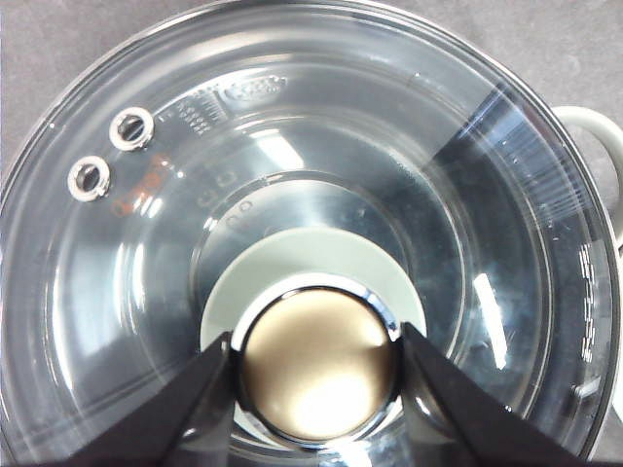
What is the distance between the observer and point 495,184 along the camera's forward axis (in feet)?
0.68

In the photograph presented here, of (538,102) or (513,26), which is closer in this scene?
(538,102)

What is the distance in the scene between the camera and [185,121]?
7.43 inches

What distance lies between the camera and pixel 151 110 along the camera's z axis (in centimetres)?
17.5

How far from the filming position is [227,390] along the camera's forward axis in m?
0.11

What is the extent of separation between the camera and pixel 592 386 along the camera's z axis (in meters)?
0.18

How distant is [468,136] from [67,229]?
0.576 feet

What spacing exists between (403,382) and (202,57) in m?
0.14

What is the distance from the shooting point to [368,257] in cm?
14.2

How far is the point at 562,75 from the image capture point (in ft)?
1.03

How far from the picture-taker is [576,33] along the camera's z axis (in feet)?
1.03

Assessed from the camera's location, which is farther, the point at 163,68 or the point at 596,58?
the point at 596,58

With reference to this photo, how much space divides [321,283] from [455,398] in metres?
0.04

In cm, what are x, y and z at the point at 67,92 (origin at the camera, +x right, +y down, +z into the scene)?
(-9.3, -5.1, 16.2)

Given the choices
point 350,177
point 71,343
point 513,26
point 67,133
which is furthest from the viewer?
point 513,26

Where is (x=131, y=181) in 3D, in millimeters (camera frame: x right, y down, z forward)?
(-85, -23, 196)

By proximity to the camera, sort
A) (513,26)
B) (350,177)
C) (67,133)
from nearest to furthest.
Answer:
(67,133)
(350,177)
(513,26)

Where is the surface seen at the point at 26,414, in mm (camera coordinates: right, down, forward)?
(-115, 70, 171)

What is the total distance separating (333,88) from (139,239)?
0.415 ft

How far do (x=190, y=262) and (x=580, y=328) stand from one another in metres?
0.21

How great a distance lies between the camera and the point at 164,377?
0.23 metres

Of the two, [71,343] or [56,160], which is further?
[71,343]
